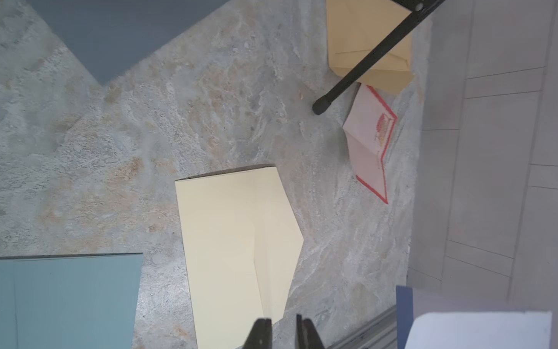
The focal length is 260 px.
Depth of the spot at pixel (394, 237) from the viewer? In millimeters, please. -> 541 millimeters
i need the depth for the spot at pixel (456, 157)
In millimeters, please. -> 559 millimeters
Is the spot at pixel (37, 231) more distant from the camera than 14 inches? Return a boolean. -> false
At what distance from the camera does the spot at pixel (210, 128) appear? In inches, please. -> 11.4 inches
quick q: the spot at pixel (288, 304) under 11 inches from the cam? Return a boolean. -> false
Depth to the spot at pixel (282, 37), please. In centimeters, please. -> 32.7 centimeters
